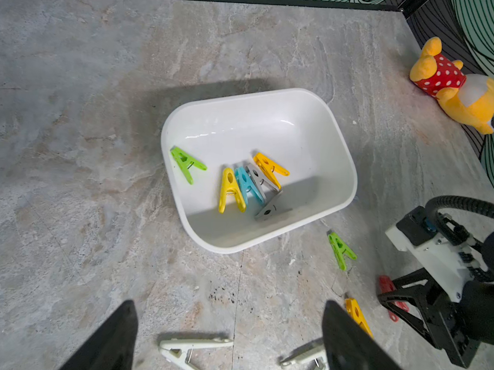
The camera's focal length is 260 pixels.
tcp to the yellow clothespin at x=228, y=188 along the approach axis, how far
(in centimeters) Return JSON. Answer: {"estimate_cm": 22}
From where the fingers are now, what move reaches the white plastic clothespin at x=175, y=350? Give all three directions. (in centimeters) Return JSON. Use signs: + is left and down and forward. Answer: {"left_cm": 6, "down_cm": 20, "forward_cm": 9}
